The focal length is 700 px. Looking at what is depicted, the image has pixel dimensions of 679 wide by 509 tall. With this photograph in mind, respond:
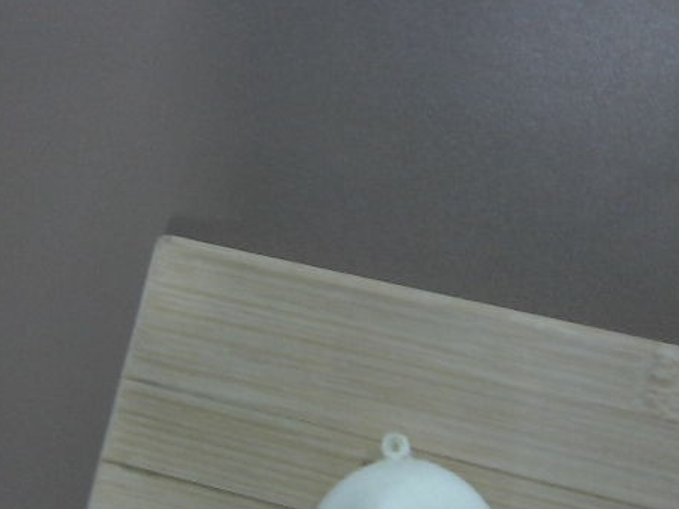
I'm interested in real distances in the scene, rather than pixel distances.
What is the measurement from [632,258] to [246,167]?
4.66 inches

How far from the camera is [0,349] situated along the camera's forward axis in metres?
0.216

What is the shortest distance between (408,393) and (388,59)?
102 mm

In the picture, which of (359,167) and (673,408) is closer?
(673,408)

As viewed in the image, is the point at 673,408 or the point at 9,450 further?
the point at 9,450

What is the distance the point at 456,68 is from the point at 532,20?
28 millimetres

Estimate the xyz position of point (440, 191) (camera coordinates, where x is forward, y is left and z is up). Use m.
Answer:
(0.211, -0.030, 0.019)

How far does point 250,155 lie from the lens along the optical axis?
21.7 cm

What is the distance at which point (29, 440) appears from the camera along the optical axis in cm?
21.2

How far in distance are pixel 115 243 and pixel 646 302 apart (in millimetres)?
159

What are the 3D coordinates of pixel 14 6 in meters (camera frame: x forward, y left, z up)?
(0.231, 0.107, 0.082)

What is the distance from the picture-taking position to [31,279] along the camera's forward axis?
218mm

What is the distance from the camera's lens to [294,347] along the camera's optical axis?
192mm

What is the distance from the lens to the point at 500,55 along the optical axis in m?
0.215

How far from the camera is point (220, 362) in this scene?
19.3 centimetres

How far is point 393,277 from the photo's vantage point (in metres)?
0.208

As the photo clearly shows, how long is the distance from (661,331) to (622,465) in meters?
0.043

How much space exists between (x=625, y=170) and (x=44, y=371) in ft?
0.605

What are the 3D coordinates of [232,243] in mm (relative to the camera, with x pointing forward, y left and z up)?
(214, 33, 3)

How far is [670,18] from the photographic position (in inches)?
8.32

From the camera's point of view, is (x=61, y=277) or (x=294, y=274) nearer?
(x=294, y=274)
